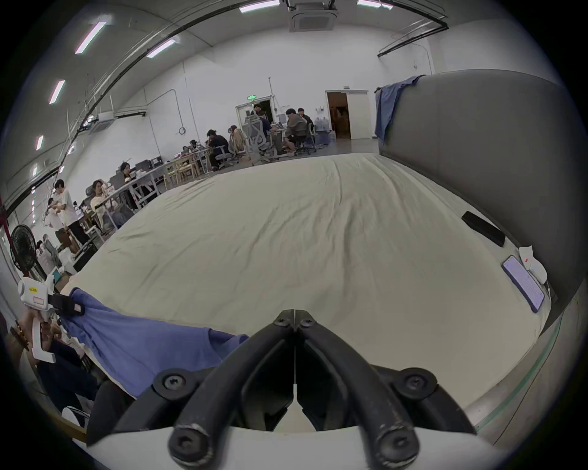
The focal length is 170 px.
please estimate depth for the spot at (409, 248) It's 326 mm away.
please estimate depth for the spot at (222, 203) It's 724 mm away.
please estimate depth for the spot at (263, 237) It's 455 mm away.
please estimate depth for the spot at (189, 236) It's 532 mm away.
